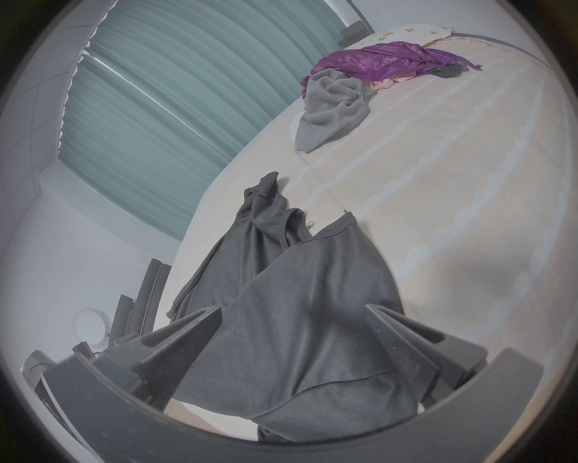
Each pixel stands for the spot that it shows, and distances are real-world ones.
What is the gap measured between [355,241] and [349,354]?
0.311ft

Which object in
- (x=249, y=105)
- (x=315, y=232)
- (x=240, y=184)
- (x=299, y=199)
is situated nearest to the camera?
(x=315, y=232)

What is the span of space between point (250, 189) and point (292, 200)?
0.113m

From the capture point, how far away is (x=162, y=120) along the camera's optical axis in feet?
3.359

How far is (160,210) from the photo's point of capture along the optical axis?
1.753m

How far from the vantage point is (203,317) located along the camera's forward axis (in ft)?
0.233

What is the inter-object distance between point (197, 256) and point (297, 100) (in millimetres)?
1085

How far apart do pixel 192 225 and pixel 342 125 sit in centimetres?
97.1

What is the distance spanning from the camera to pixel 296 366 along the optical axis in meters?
0.117

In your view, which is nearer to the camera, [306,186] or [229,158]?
[306,186]

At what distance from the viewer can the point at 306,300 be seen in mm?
139

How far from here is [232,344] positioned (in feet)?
0.599

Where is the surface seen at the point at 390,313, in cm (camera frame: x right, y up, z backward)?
(5.7, -4.5, -7.1)

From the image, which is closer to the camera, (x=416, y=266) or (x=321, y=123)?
(x=416, y=266)

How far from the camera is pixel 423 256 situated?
0.104m

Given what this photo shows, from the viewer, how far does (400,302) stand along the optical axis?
0.101 m

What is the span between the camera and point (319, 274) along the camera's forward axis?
0.460ft

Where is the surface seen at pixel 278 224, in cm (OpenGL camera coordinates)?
(-1.5, 1.0, -21.7)

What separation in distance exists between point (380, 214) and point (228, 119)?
1.578m

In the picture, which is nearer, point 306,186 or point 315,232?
point 315,232

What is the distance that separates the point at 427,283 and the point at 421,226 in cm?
5.1

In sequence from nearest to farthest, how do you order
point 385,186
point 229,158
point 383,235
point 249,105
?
1. point 383,235
2. point 385,186
3. point 249,105
4. point 229,158

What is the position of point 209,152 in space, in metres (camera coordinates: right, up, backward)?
(-0.809, 0.798, -1.374)
